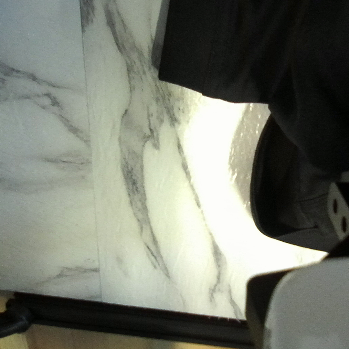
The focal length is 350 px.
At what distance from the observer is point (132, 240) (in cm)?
29.2

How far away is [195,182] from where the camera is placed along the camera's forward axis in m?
0.259

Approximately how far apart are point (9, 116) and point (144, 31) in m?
0.115

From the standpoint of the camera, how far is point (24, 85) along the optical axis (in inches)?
9.87

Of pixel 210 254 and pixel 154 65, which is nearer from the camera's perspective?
pixel 154 65

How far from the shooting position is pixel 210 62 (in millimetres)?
211

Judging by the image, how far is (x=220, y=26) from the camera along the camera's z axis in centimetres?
20.1

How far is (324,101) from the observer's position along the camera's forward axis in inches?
6.45

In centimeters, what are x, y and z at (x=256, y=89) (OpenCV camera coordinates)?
(5.0, -5.2, 21.1)

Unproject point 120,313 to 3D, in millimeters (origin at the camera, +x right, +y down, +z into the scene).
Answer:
(-49, 127, 326)

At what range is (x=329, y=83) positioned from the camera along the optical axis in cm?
16.3

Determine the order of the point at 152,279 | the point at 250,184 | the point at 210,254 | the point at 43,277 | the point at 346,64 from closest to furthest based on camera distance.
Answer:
the point at 346,64, the point at 250,184, the point at 210,254, the point at 152,279, the point at 43,277

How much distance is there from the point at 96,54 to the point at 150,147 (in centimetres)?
6.8

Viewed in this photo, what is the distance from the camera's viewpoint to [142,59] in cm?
22.7

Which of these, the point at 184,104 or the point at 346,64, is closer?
the point at 346,64

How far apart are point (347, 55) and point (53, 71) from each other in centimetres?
18.1

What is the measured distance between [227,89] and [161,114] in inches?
1.95
